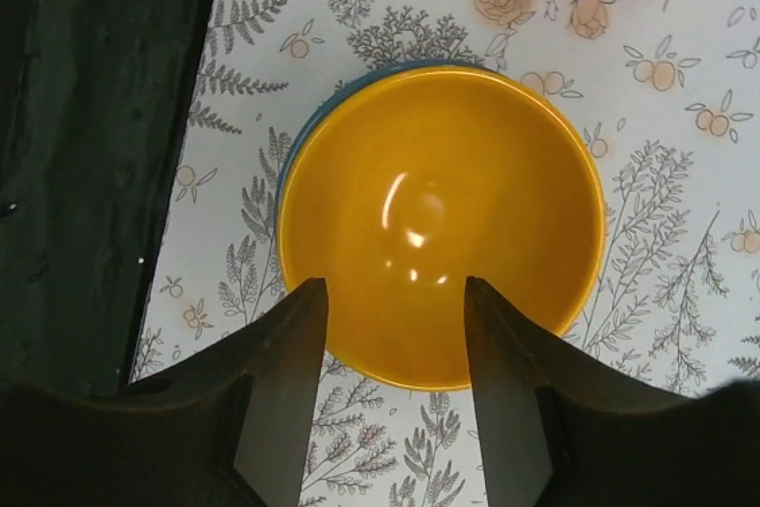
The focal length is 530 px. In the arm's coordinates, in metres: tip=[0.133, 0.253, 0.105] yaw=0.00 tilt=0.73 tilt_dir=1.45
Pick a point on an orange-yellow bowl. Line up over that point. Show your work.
Orange-yellow bowl: at (439, 208)
Spot straight below the gripper: (378, 242)
Gap right in the image ≈ 0.025 m
Gap up in the image ≈ 0.013 m
Image right, in the arm's axes = (cos(yaw), sin(yaw)) = (cos(0.00), sin(0.00)) = (1.000, 0.000)
Image up, in the arm's axes = (-sin(yaw), cos(yaw)) = (0.000, 1.000)
Move = gap right * image right + gap up * image up = 0.025 * (1.000, 0.000) + 0.013 * (0.000, 1.000) = (0.025, 0.013) m
Goal = tip + move = (0.133, 0.253) + (0.025, 0.013) = (0.158, 0.266) m
Distance to move = sqrt(0.025^2 + 0.013^2) = 0.028 m
Lined up already (within 0.02 m)? 0.028 >= 0.02, so no
